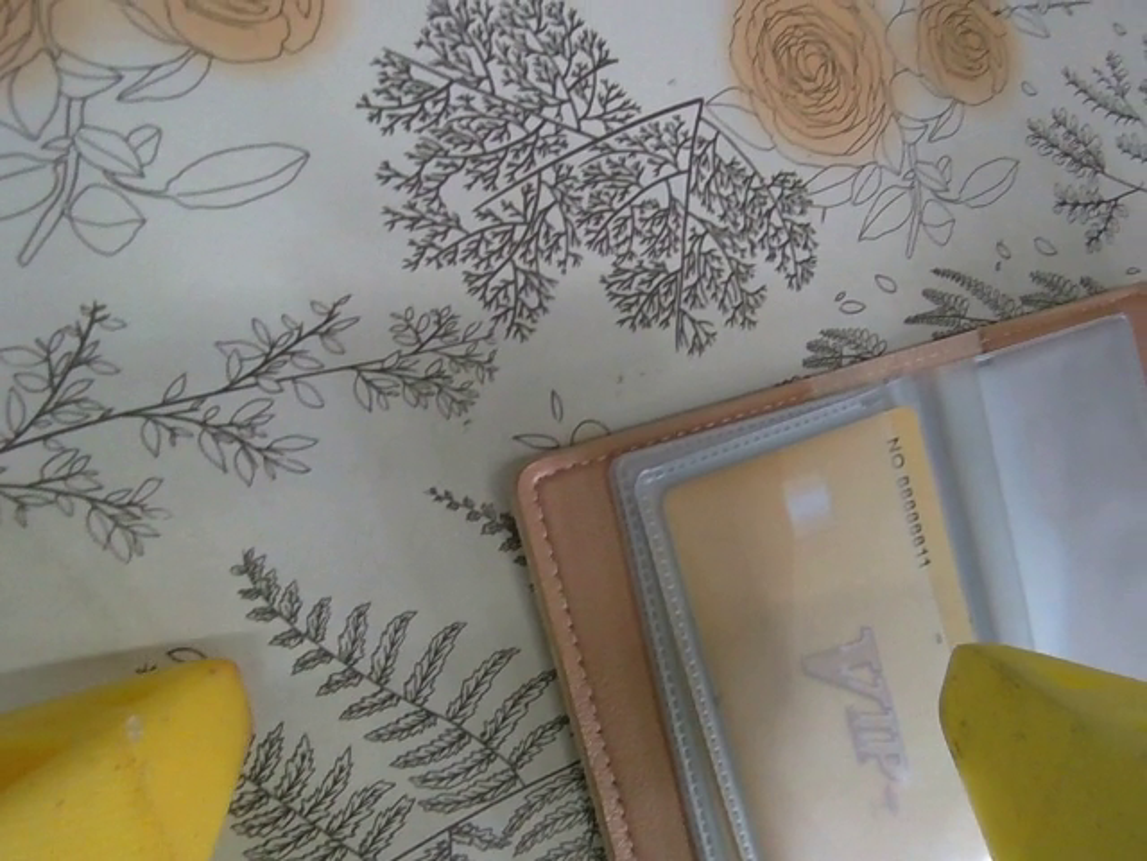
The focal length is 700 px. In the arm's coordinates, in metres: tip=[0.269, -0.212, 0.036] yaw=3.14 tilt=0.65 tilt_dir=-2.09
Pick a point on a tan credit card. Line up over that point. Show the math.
Tan credit card: pixel (827, 601)
Where the gripper would land: (554, 661)
Offset right in the image ≈ 0.047 m
Offset up in the image ≈ 0.007 m
Image right, in the arm's axes = (cos(yaw), sin(yaw)) = (cos(3.14), sin(3.14)) = (-1.000, 0.002)
Image up, in the arm's axes = (-sin(yaw), cos(yaw)) = (-0.002, -1.000)
Move = offset right * image right + offset up * image up = 0.047 * (-1.000, 0.002) + 0.007 * (-0.002, -1.000) = (-0.047, -0.007) m
New position = tip + move = (0.269, -0.212) + (-0.047, -0.007) = (0.222, -0.219) m
Length of the move = sqrt((-0.047)^2 + (-0.007)^2) = 0.048 m
Lined up before moving (within 0.02 m)? 0.048 >= 0.02, so no
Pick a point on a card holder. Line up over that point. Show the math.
Card holder: pixel (1033, 429)
Where the gripper would land: (554, 661)
Offset right in the image ≈ 0.104 m
Offset up in the image ≈ 0.039 m
Image right, in the arm's axes = (cos(yaw), sin(yaw)) = (cos(3.14), sin(3.14)) = (-1.000, 0.002)
Image up, in the arm's axes = (-sin(yaw), cos(yaw)) = (-0.002, -1.000)
Move = offset right * image right + offset up * image up = 0.104 * (-1.000, 0.002) + 0.039 * (-0.002, -1.000) = (-0.104, -0.039) m
New position = tip + move = (0.269, -0.212) + (-0.104, -0.039) = (0.165, -0.251) m
Length of the move = sqrt((-0.104)^2 + (-0.039)^2) = 0.111 m
Lined up before moving (within 0.02 m)? 0.111 >= 0.02, so no
